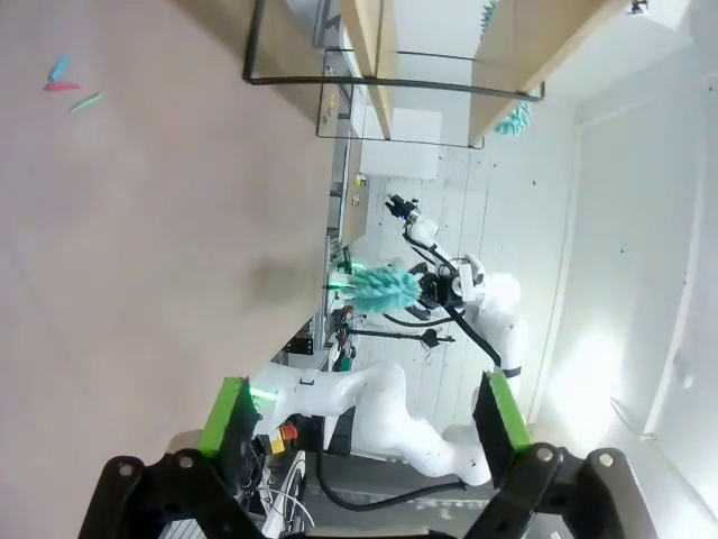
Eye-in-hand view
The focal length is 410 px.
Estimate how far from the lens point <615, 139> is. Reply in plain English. It's roughly 2.20 m from the lens.
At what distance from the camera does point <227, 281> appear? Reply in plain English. Its depth is about 0.49 m.
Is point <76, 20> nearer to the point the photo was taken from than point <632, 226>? Yes
